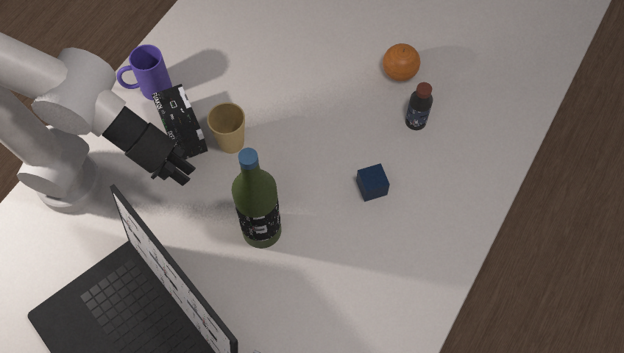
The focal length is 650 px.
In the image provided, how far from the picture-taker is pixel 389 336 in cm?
117.0

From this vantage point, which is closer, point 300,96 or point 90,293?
point 90,293

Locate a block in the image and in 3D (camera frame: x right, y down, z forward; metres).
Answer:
(372, 182), at (0.117, 0.012, 1.254)

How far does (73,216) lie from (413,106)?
2.305ft

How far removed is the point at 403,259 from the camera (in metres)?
1.235

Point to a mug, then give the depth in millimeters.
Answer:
(148, 77), 1322 millimeters

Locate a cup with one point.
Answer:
(227, 123)

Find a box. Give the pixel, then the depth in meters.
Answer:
[180,120], 1.287 meters

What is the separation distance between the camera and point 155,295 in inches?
46.92

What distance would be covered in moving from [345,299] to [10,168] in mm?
1558

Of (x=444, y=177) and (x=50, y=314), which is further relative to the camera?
(x=444, y=177)

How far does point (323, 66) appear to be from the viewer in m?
1.436

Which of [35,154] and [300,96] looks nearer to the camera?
[35,154]

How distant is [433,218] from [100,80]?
66.4 cm

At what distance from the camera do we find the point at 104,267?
1.217 metres

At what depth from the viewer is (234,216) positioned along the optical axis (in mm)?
1276

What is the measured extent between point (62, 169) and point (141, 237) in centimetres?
22.2

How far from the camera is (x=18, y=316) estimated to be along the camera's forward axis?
1.188 m

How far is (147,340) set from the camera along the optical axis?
1155 mm

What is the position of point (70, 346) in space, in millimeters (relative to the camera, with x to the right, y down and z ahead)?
(-427, 300, 1152)

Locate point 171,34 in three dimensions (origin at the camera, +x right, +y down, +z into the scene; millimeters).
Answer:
(-319, -321, 1476)
